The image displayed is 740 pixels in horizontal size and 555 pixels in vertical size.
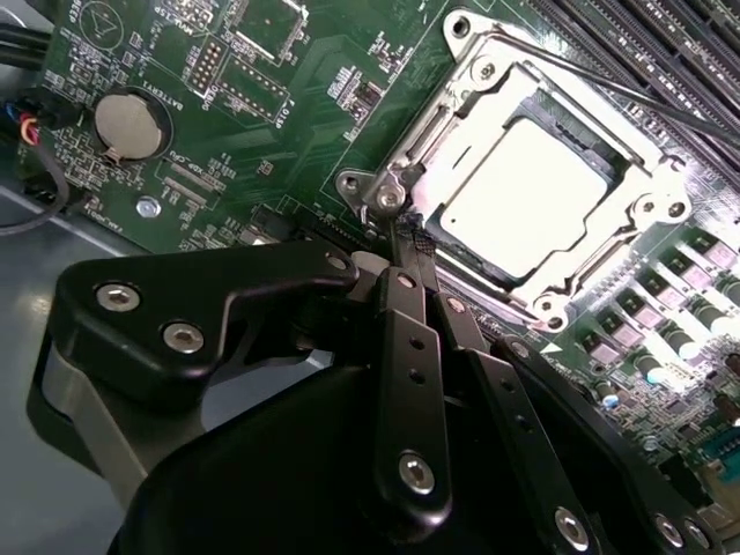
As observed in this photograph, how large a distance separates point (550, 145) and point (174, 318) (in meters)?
0.116

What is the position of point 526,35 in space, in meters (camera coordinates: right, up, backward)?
(0.045, 0.068, -0.128)

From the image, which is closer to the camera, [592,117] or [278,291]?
[278,291]

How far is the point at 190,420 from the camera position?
0.071 meters

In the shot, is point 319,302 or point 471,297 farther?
point 471,297

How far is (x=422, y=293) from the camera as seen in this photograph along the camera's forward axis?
120 mm

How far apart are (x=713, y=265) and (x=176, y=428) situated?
0.574 feet

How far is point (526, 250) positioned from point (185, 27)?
125 millimetres

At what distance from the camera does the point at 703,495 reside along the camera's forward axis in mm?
190

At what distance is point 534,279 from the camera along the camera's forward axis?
0.520ft

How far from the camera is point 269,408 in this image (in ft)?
0.237

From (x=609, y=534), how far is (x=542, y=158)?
0.328 ft

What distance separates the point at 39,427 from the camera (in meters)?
0.080

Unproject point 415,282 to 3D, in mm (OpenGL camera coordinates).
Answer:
(13, -2, -123)

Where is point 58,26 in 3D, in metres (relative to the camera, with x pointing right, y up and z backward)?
(-0.090, 0.072, -0.131)

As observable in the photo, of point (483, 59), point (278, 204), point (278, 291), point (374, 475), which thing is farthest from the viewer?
point (278, 204)

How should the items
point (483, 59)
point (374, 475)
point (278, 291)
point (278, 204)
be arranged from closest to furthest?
point (374, 475) < point (278, 291) < point (483, 59) < point (278, 204)

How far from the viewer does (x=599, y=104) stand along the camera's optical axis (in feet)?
0.445

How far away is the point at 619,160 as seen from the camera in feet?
0.463

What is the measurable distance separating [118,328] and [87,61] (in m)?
0.110

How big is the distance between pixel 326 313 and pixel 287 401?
3.5 centimetres

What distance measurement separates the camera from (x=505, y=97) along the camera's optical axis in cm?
13.1
